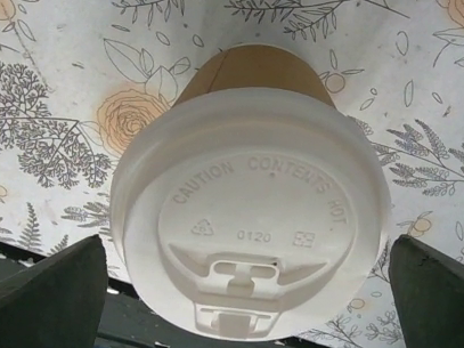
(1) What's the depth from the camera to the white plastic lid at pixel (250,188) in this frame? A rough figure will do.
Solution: Somewhere near 14 cm.
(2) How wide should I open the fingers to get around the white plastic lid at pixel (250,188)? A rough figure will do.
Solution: About 8 cm.
